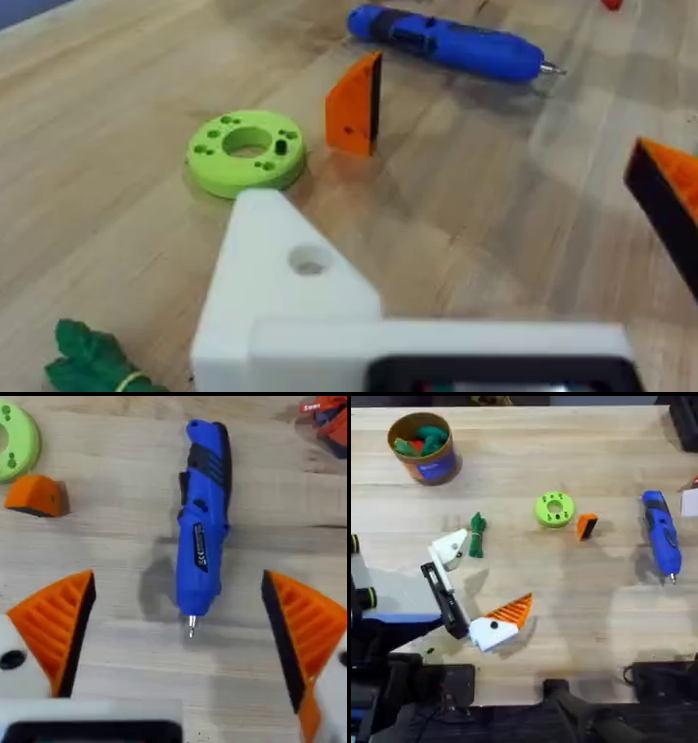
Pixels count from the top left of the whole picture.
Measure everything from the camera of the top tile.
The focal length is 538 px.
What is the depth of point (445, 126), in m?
0.474
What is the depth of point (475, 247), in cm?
36.7
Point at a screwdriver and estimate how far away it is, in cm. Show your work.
Pixel: (447, 43)
Edges: (346, 22), (560, 69)
Apparent size = √((560 − 346)² + (69 − 22)²) = 219 px
Real size ≈ 22.2 cm
Distance from the camera = focal length × real size / apparent size = 538 × 22.2 / 219 = 54.5 cm
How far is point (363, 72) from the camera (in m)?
0.391
